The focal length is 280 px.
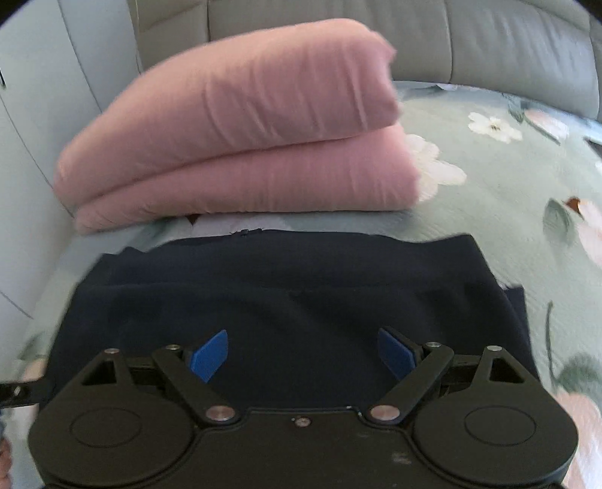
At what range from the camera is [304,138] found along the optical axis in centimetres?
25.8

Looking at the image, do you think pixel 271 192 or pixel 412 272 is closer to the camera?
pixel 412 272

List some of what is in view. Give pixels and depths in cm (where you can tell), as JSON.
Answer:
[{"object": "grey padded headboard", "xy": [378, 26], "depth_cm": 52.8}, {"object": "dark navy garment", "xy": [294, 301]}]

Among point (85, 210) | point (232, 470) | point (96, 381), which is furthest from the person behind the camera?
point (85, 210)

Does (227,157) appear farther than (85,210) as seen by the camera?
No

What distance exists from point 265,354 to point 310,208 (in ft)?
0.549

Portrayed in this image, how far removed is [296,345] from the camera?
190 mm

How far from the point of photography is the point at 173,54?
25.32 inches

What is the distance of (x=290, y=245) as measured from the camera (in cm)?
24.9

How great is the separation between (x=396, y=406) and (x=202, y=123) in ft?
0.928

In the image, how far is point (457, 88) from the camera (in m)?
0.562

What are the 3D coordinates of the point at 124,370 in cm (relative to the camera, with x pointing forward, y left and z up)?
(6.6, 5.3, -3.7)

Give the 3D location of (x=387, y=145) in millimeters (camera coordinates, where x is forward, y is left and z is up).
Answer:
(263, -87, 100)

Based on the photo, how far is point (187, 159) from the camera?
0.291 m

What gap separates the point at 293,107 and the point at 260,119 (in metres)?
0.033

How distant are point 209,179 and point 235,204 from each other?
0.042 meters

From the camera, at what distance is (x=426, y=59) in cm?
55.4

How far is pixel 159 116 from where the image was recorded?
258mm
